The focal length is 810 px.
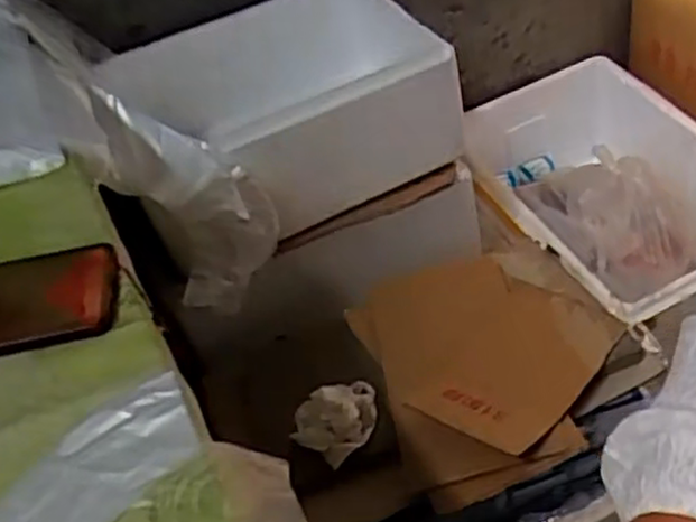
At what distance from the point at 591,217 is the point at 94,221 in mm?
802

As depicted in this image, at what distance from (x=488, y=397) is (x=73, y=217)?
0.400m

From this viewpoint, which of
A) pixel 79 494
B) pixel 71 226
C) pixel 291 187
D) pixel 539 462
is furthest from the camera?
pixel 291 187

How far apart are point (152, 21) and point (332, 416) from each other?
52.5cm

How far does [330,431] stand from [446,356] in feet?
0.470

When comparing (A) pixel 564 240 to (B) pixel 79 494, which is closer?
(B) pixel 79 494

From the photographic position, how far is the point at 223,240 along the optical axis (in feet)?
2.940

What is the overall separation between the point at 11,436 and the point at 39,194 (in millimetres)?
212

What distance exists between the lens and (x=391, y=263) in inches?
40.31

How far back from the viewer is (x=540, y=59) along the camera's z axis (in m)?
1.426

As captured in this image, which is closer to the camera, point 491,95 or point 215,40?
point 215,40

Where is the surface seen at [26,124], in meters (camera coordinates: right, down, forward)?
(-0.232, -0.100, 0.674)

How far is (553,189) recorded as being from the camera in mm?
1272

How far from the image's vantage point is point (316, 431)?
2.660 feet

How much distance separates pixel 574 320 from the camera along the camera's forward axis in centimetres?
88.3

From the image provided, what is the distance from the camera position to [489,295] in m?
0.954

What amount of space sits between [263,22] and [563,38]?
25.50 inches

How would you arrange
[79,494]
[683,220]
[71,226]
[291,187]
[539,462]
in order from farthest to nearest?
[683,220] → [291,187] → [539,462] → [71,226] → [79,494]

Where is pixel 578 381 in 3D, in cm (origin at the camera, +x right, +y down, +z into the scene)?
(23.8, 12.4, 80.5)

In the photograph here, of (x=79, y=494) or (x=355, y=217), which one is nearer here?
(x=79, y=494)

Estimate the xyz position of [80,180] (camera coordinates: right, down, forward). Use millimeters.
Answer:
(-191, -57, 657)

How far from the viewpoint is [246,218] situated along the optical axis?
2.937ft

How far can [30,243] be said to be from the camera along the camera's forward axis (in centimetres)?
60.8
